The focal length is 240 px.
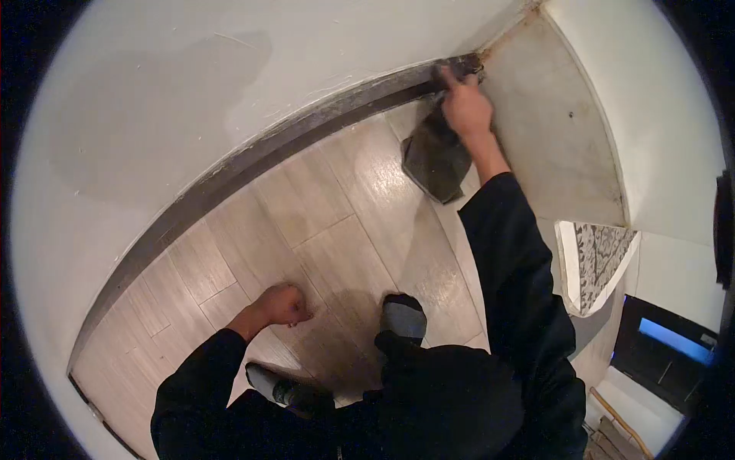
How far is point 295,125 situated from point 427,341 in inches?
21.60

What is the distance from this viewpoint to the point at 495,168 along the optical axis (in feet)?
1.03

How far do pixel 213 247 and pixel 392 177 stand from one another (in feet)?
1.36

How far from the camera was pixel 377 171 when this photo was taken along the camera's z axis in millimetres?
466

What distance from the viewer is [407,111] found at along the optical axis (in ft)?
1.49

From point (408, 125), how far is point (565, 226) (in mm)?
458

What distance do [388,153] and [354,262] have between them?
9.22 inches

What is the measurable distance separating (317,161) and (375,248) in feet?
0.69

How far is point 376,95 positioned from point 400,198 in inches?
8.33

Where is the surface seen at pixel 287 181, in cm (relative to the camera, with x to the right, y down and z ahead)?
(-16.6, -9.4, 44.0)

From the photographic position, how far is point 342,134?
1.453 ft

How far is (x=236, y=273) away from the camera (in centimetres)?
44.8

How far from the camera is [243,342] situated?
0.30 metres

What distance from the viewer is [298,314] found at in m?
0.46

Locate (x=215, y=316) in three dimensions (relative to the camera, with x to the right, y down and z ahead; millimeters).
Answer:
(-374, 207, 448)

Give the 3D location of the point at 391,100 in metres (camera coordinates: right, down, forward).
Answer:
(0.043, -0.276, 0.449)

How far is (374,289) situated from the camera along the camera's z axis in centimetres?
49.4

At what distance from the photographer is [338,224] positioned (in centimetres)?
46.8
